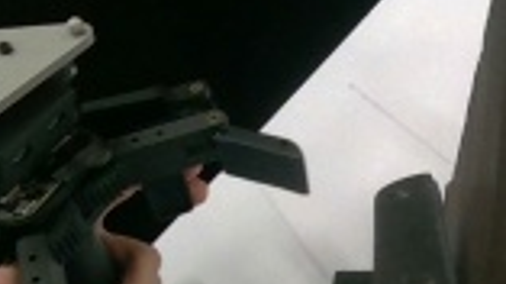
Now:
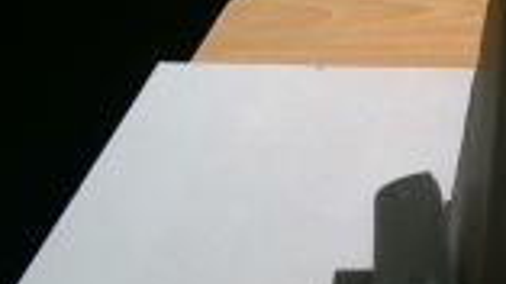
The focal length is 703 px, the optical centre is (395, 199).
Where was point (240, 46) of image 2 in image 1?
out of view
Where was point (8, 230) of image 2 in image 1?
out of view
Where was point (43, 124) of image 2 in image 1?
out of view
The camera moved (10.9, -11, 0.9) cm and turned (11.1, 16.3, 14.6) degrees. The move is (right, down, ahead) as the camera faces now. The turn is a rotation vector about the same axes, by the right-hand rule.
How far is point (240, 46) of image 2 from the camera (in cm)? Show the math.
Match in image 1: out of view, so can't triangulate
Depth ~ 55.8 cm
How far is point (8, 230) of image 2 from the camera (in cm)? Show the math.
Match in image 1: out of view, so can't triangulate
Depth ~ 107.9 cm
